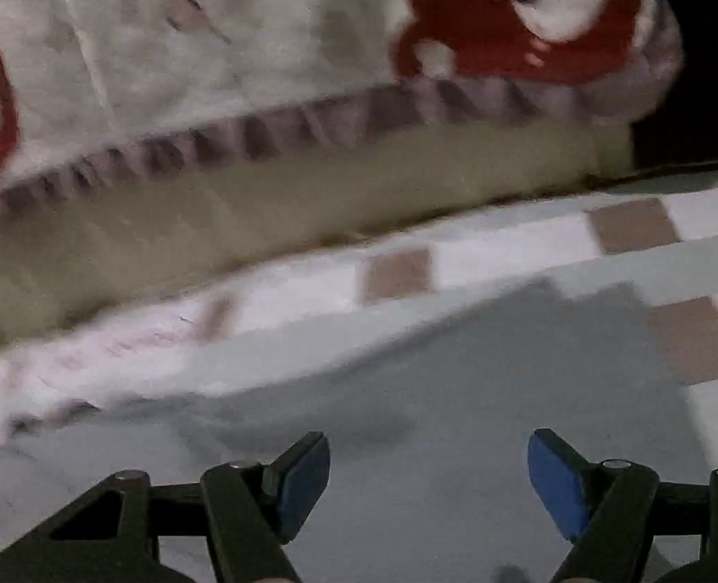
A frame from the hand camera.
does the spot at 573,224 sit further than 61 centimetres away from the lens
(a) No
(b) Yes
a
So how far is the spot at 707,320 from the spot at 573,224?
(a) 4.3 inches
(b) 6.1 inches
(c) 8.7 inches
b
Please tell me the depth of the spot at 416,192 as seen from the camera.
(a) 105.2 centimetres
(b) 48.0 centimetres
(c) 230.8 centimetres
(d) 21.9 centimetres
b
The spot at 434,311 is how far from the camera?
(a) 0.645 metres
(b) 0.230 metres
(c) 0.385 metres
c
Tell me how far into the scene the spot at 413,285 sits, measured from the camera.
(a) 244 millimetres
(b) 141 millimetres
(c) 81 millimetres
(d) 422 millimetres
d
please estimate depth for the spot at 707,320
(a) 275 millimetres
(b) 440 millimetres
a
